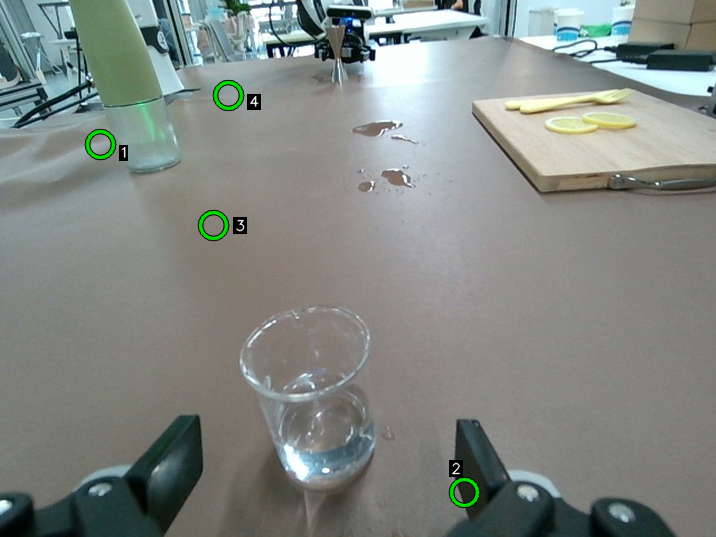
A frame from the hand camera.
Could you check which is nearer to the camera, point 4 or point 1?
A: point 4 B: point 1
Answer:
B
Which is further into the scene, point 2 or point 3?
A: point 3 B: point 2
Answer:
A
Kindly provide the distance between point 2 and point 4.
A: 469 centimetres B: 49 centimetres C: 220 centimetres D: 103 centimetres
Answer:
D
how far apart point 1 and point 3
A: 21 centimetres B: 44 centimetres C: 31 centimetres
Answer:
B
